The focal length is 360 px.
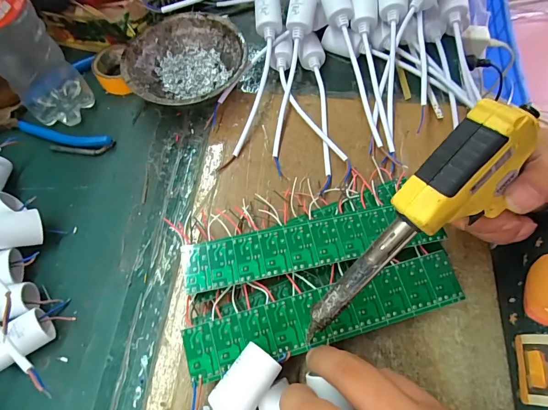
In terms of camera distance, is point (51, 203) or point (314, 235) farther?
point (51, 203)

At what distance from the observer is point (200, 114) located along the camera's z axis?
1.265 ft

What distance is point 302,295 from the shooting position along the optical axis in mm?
267

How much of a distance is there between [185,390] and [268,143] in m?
0.228

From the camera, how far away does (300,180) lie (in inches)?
13.55

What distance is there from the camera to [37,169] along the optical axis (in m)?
0.367

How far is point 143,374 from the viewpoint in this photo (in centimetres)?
27.5

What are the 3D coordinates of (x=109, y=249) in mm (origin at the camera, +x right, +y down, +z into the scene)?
(-146, 39, 323)

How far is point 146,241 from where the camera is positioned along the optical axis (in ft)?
1.066

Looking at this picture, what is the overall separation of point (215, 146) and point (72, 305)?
0.620 ft

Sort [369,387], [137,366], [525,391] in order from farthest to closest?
[137,366] > [525,391] > [369,387]

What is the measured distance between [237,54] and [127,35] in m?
0.124

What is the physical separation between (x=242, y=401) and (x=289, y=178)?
192 mm

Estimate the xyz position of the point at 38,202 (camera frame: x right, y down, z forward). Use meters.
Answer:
(-0.221, -0.002, 0.342)

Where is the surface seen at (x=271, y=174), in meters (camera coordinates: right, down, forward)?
(-0.002, -0.029, 0.345)

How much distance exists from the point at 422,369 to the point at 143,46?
15.90 inches

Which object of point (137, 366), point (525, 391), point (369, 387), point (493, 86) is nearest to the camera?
point (369, 387)

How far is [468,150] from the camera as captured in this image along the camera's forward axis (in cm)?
19.9

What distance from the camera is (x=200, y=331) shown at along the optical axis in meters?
0.257

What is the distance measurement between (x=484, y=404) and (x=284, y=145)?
26.7cm

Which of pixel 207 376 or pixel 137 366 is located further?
pixel 137 366

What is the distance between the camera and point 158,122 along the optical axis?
1.267 ft
